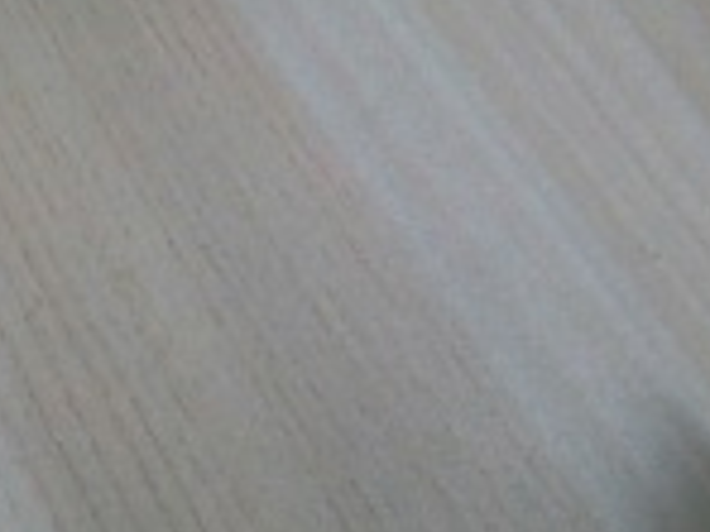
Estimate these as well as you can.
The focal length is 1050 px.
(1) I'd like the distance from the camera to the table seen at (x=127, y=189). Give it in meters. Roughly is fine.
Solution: About 0.11 m
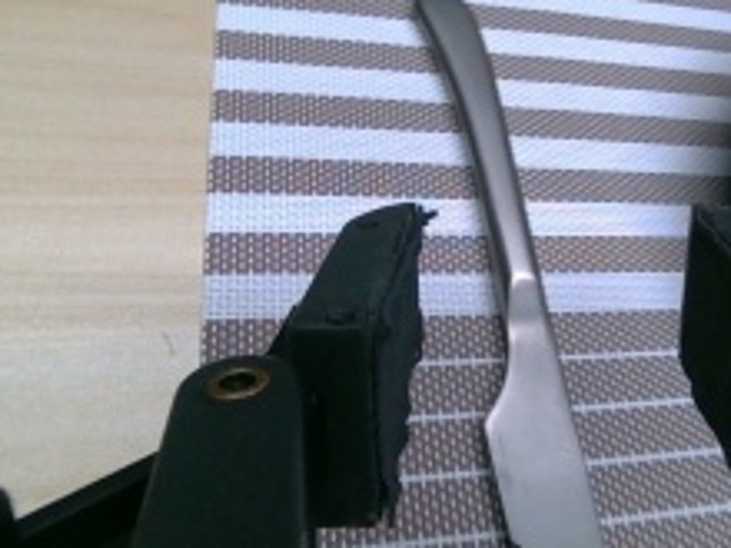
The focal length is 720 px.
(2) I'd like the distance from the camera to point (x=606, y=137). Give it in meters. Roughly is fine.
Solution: About 0.21 m
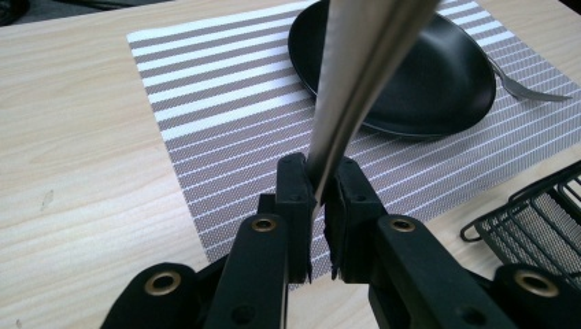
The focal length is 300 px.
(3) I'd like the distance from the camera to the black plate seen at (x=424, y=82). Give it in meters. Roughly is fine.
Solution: About 0.31 m
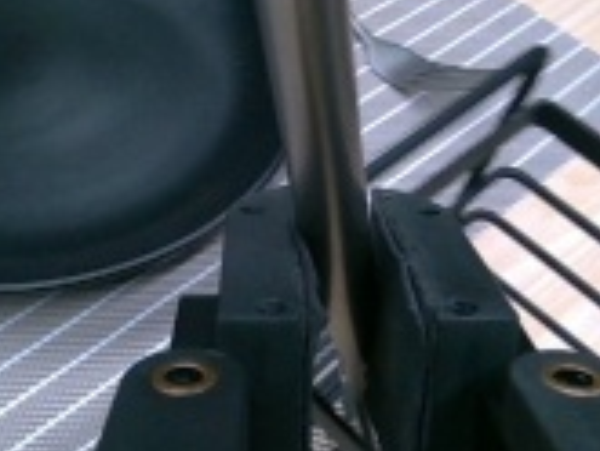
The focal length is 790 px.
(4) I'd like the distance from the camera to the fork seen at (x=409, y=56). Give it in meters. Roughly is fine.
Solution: About 0.35 m
